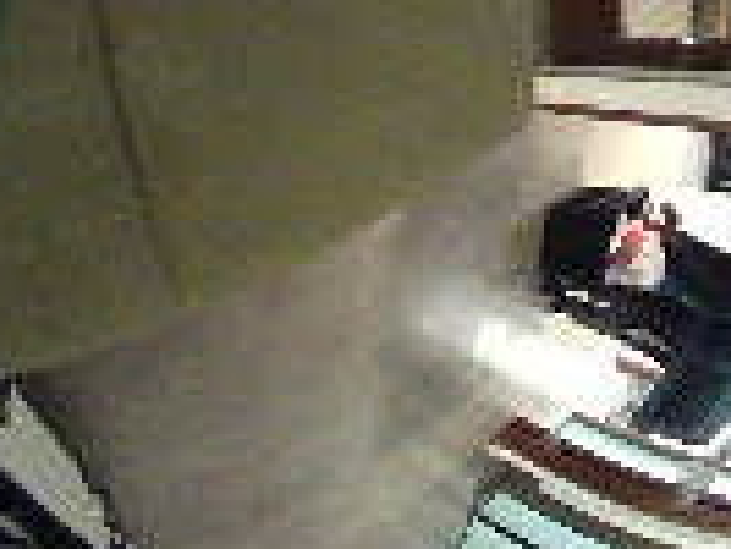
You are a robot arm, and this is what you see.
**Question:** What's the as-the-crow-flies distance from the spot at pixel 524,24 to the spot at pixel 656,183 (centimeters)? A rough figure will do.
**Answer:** 371 centimeters

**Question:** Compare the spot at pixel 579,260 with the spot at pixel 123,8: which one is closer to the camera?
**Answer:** the spot at pixel 123,8

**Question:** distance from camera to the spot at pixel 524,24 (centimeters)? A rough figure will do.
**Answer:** 51 centimeters

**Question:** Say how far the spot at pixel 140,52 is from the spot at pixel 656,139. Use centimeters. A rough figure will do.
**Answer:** 384 centimeters

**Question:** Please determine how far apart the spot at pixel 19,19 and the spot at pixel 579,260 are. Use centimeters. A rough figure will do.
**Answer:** 193 centimeters

